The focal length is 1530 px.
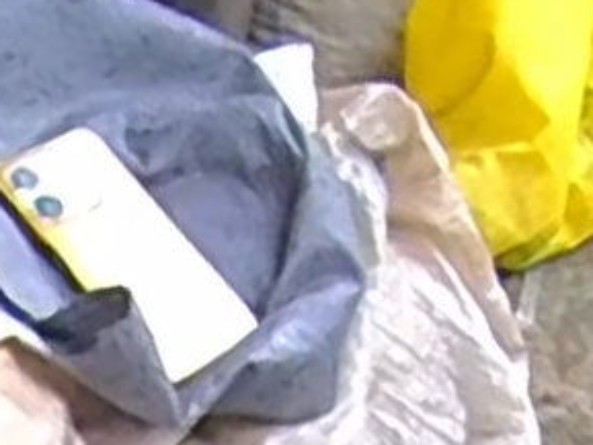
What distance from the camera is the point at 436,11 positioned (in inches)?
46.48

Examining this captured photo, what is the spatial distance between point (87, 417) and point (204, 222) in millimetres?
143

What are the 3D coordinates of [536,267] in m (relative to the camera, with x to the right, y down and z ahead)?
(0.181, 0.034, 1.147)

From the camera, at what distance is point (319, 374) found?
87.7 centimetres

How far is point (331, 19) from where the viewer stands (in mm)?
1248

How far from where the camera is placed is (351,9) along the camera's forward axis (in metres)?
1.245

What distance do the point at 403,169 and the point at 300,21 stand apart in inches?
10.58

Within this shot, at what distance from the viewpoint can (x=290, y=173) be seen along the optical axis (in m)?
0.933

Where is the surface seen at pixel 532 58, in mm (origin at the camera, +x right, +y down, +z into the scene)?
(171, -119, 1100)

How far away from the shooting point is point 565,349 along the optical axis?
1.084 m

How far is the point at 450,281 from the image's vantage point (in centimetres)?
100.9

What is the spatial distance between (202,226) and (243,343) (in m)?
0.098

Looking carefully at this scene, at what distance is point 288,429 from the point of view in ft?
2.835

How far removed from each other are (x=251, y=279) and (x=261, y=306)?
0.019m

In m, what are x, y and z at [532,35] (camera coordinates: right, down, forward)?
(0.172, -0.137, 1.111)

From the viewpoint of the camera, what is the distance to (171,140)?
0.933 m
